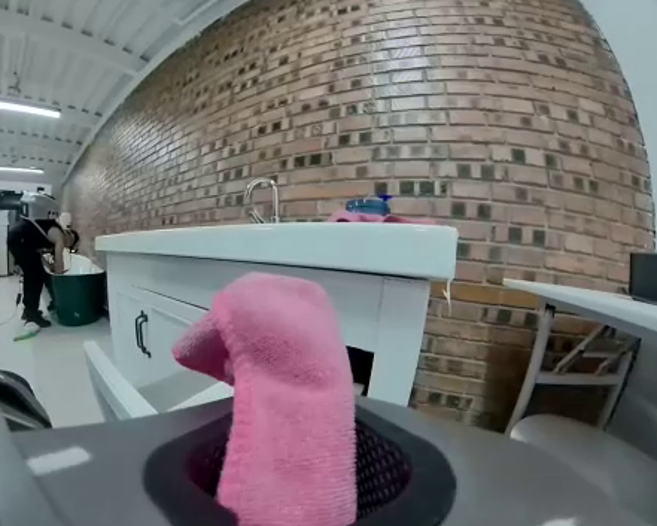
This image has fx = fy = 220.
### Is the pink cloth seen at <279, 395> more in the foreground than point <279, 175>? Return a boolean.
true

